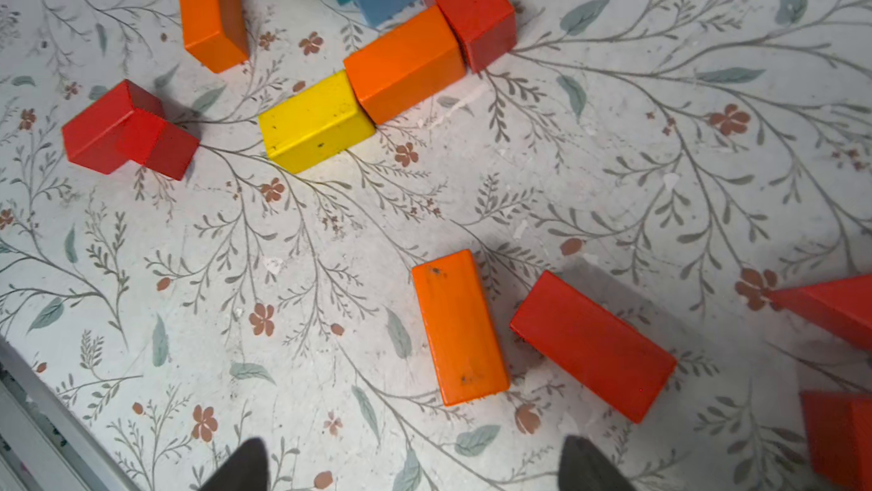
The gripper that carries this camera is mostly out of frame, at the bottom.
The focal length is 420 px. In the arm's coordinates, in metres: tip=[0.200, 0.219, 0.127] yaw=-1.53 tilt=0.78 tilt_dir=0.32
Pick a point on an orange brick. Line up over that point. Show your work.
Orange brick: at (466, 352)
Spot straight below the gripper: (485, 406)
Gap right in the picture ≈ -0.004 m
Gap up in the picture ≈ 0.023 m
Picture right, in the arm's axes = (cos(yaw), sin(yaw)) = (cos(-1.53), sin(-1.53)) = (0.041, -0.999)
Picture up, in the arm's axes = (-sin(yaw), cos(yaw)) = (0.999, 0.041)
Move = gap right · picture right + gap up · picture up = -0.004 · (0.041, -0.999) + 0.023 · (0.999, 0.041) = (0.023, 0.005) m
Goal = tip + move = (0.200, 0.219) + (0.023, 0.005) = (0.223, 0.224) m
Distance to move = √(0.023² + 0.005²) = 0.024 m
Lined up to begin with (within 0.02 m)? 0.024 ≥ 0.02, so no
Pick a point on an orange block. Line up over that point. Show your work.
Orange block: at (408, 65)
Spot straight below the gripper: (485, 406)
Gap right in the picture ≈ -0.031 m
Gap up in the picture ≈ 0.161 m
Picture right, in the arm's axes = (cos(yaw), sin(yaw)) = (cos(-1.53), sin(-1.53)) = (0.041, -0.999)
Picture up, in the arm's axes = (-sin(yaw), cos(yaw)) = (0.999, 0.041)
Move = gap right · picture right + gap up · picture up = -0.031 · (0.041, -0.999) + 0.161 · (0.999, 0.041) = (0.160, 0.038) m
Goal = tip + move = (0.200, 0.219) + (0.160, 0.038) = (0.360, 0.257) m
Distance to move = √(0.160² + 0.038²) = 0.164 m
Lined up to begin with (within 0.02 m)? 0.164 ≥ 0.02, so no
